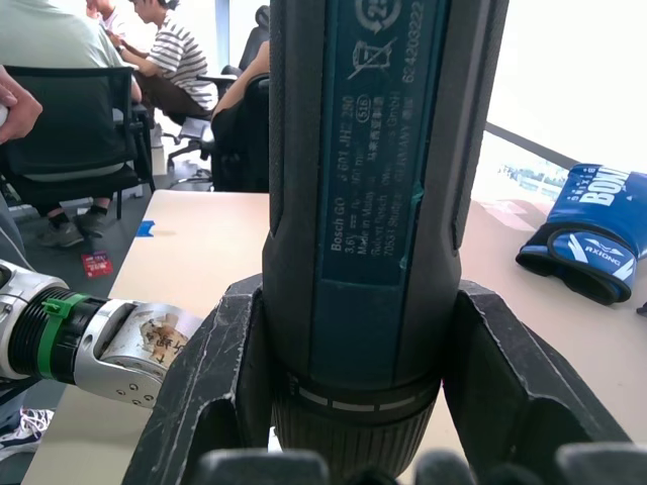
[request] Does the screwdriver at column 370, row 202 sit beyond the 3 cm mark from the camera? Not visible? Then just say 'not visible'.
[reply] yes
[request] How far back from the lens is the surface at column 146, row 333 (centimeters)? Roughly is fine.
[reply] 23 cm
